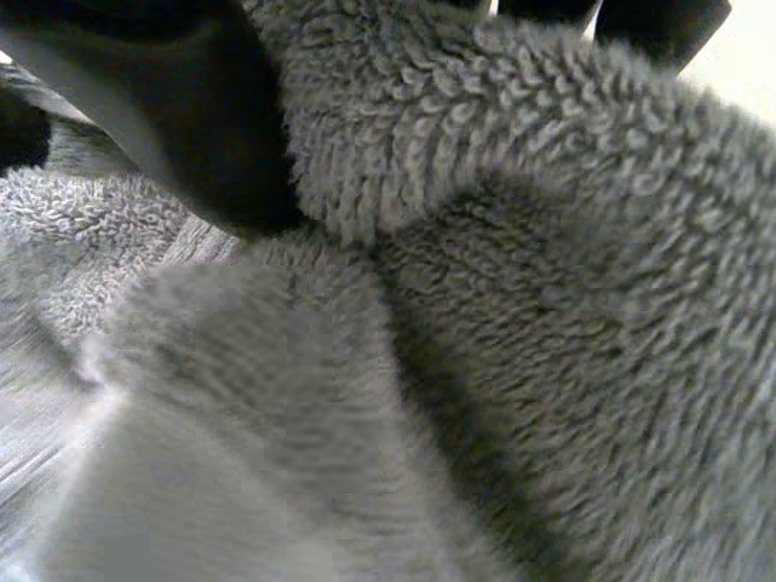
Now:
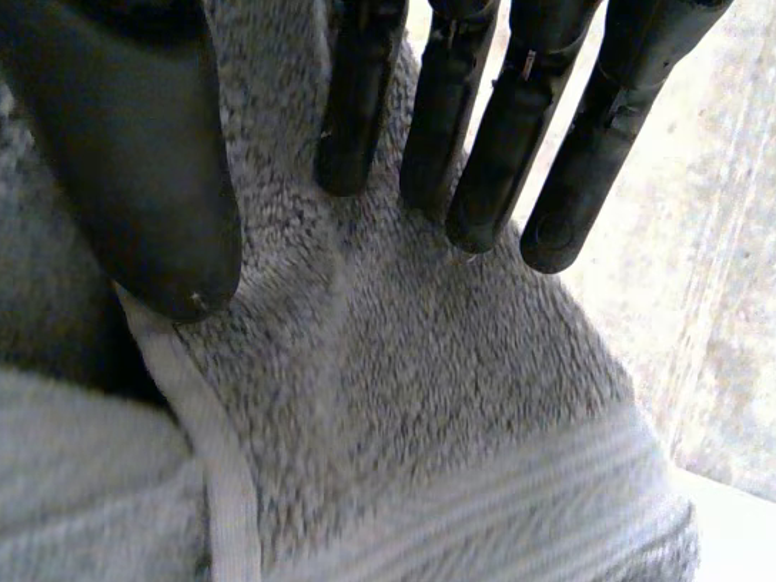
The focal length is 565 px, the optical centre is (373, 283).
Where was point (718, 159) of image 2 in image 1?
out of view
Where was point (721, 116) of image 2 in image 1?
out of view
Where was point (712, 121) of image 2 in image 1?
out of view
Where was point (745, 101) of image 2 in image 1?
out of view
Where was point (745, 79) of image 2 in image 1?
out of view
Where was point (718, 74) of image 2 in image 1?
out of view
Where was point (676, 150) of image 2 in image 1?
out of view
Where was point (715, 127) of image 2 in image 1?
out of view
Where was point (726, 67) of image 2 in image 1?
out of view
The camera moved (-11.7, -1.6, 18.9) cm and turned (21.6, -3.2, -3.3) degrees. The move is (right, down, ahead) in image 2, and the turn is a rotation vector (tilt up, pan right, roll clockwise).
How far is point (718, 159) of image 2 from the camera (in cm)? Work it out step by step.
Match in image 1: out of view, so can't triangulate
Depth by eye: about 51.3 cm
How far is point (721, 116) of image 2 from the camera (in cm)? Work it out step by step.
Match in image 1: out of view, so can't triangulate
Depth by eye: about 51.5 cm
